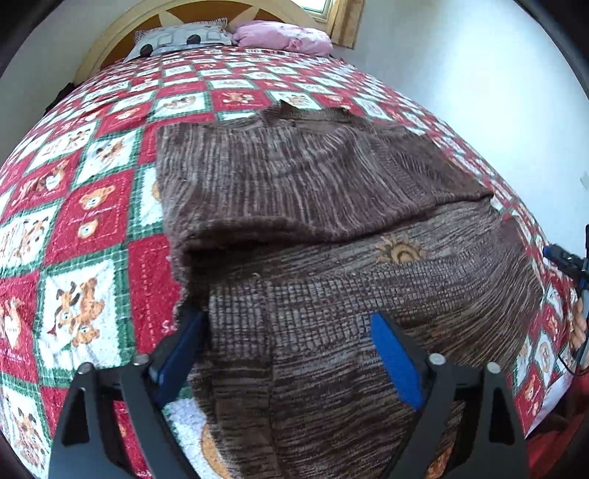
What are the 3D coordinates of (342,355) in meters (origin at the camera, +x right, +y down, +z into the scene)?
(0.028, 0.053, 0.103)

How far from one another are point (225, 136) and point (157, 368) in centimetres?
18.8

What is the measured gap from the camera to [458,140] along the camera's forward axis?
1.587 feet

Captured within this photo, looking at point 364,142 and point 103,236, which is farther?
point 364,142

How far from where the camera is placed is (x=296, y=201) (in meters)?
0.158

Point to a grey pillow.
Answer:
(184, 36)

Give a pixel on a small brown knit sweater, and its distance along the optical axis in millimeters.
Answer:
(313, 228), 139 millimeters

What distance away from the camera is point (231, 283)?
0.376 feet

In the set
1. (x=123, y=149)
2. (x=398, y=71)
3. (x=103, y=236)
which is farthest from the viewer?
(x=398, y=71)

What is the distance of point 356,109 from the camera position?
328mm

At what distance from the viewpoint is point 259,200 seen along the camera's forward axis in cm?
14.9

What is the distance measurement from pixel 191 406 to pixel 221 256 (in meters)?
0.081

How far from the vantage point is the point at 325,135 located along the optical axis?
0.222 m

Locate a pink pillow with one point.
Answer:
[283, 35]

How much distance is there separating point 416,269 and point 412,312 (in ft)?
0.116

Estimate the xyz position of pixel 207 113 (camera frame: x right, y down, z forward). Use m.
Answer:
(-0.099, -0.168, 0.226)

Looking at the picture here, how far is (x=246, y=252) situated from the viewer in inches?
5.04

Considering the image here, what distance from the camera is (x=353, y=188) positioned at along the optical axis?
0.590 ft

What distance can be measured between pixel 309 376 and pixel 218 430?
0.168 feet

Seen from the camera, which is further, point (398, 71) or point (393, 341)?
point (398, 71)
